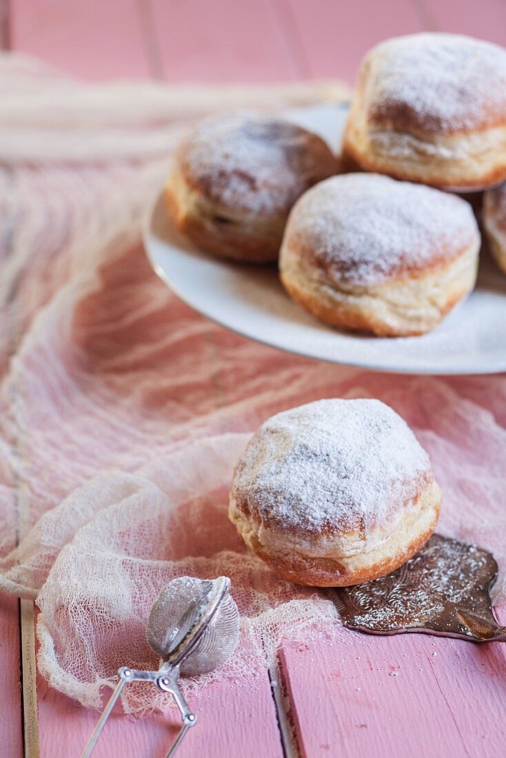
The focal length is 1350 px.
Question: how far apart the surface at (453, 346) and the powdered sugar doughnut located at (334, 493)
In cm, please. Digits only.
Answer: 14.1

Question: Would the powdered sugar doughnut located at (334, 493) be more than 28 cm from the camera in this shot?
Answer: Yes

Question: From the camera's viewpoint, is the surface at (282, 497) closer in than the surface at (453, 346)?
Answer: Yes

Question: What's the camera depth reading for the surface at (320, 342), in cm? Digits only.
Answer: 64.4

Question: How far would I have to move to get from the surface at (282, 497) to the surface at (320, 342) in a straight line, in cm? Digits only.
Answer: 12.7

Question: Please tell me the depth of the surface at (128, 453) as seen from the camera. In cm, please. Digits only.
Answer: 64.2

